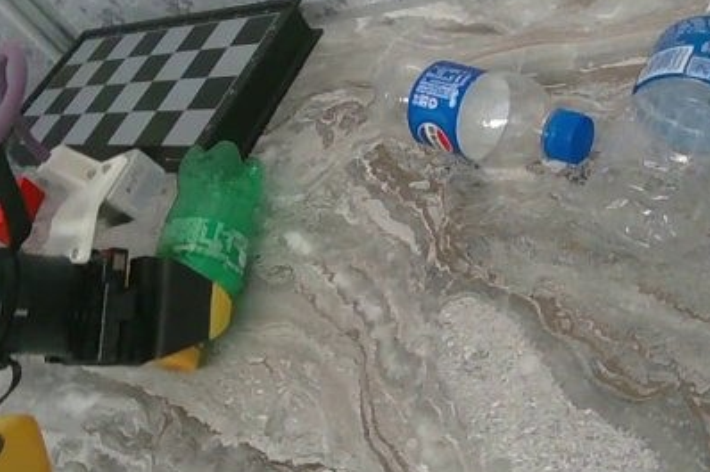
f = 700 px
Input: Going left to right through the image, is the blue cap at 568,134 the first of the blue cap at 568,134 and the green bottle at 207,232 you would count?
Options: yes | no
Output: no
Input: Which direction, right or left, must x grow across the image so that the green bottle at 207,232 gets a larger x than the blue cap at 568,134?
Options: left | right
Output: left
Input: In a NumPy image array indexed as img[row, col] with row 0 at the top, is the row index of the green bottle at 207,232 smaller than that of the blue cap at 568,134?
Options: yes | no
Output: no
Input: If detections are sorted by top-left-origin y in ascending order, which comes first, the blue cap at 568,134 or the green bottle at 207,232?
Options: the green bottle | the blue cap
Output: the blue cap
